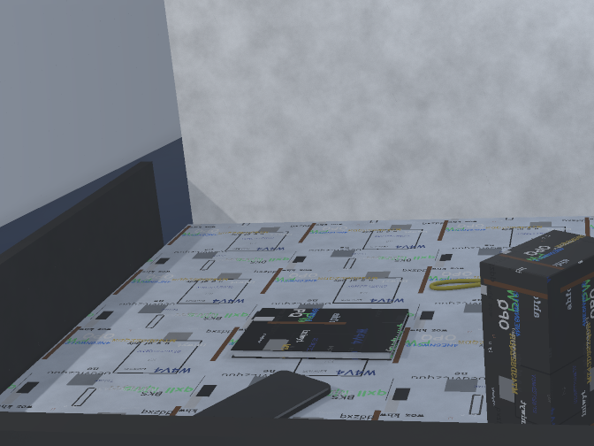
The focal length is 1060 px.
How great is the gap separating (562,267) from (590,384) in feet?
0.377

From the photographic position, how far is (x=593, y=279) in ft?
2.790

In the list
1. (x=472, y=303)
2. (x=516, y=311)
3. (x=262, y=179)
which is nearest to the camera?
(x=516, y=311)

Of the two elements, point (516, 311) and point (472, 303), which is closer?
point (516, 311)

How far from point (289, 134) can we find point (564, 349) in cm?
87.4

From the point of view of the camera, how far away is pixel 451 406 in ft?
3.289

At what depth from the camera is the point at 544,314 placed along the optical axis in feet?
2.686

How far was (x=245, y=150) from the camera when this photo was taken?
1.675 m

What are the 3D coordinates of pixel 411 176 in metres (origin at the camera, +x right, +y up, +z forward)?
(0.175, 0.071, 1.622)

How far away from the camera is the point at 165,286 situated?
1.409 m

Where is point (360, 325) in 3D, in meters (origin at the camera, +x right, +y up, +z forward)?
(0.071, -0.114, 1.190)

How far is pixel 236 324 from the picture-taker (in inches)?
49.43

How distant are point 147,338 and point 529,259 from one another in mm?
543

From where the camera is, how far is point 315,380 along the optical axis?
3.507ft

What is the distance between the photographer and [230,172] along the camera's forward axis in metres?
1.692

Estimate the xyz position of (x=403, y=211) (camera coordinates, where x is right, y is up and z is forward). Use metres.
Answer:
(0.165, 0.017, 1.643)

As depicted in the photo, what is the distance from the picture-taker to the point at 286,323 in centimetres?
121.7

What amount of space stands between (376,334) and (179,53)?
680mm

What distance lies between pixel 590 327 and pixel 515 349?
6.6 cm

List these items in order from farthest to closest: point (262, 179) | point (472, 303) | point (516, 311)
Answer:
point (262, 179), point (472, 303), point (516, 311)

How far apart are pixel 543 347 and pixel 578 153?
2.561 ft
